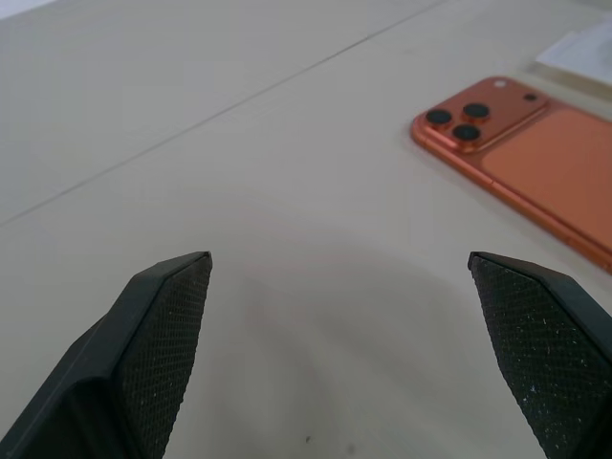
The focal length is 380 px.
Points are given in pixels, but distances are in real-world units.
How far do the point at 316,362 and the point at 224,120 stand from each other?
18.1 cm

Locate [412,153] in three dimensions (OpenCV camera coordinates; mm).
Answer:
(58, -43, 206)

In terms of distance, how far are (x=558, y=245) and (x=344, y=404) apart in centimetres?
11.5

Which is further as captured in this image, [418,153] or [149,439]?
[418,153]

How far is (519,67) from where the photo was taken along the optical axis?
0.788 feet

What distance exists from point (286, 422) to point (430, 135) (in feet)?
0.52

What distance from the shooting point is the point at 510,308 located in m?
0.08

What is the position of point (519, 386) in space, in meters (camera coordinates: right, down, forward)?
(0.045, 0.033, 0.079)

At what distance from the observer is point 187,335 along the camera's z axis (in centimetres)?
8.4

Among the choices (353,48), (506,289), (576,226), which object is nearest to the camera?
(506,289)

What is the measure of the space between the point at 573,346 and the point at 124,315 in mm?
77

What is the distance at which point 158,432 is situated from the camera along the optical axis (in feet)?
0.22

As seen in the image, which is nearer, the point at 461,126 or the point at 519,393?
the point at 519,393

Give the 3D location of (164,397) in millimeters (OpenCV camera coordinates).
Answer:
(-26, 31, 69)

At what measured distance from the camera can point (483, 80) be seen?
0.716 feet

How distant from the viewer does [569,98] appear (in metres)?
0.22

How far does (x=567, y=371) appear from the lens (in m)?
0.06

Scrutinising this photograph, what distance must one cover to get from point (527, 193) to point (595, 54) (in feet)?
0.49

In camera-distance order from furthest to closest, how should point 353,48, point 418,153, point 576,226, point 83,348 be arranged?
1. point 353,48
2. point 418,153
3. point 576,226
4. point 83,348

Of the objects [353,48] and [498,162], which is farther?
[353,48]

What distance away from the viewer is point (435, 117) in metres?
0.20

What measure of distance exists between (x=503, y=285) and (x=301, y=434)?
69 mm

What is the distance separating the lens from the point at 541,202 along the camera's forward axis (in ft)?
0.53
